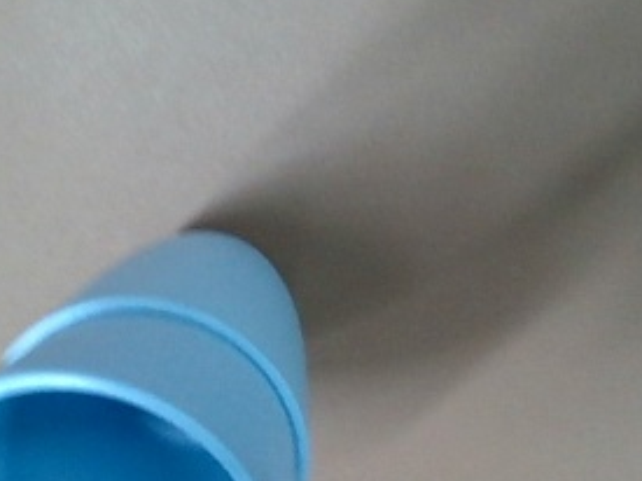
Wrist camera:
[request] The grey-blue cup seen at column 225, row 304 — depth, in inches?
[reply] 8.2 in
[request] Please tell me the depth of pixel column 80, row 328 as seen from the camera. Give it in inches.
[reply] 7.2 in
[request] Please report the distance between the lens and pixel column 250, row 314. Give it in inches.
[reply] 8.6 in
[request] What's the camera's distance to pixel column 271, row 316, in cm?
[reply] 23.5 cm
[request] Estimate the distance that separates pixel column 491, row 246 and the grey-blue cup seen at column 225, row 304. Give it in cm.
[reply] 11.3 cm
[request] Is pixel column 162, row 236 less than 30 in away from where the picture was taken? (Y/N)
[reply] Y
